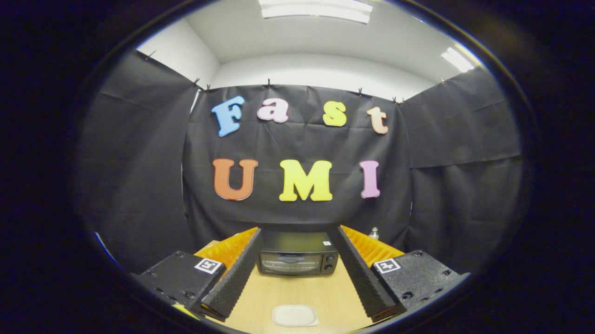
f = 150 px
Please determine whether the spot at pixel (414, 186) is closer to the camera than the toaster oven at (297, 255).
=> no
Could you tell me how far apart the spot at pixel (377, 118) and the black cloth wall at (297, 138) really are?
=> 76.1 cm
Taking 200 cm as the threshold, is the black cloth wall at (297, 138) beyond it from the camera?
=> no
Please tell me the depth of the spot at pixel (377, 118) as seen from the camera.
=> 114.6 cm
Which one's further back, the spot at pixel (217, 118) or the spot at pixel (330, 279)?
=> the spot at pixel (217, 118)
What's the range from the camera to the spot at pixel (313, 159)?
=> 105.6 cm
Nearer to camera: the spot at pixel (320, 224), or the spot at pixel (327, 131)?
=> the spot at pixel (320, 224)
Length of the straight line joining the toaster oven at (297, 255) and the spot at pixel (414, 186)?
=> 109.4 cm
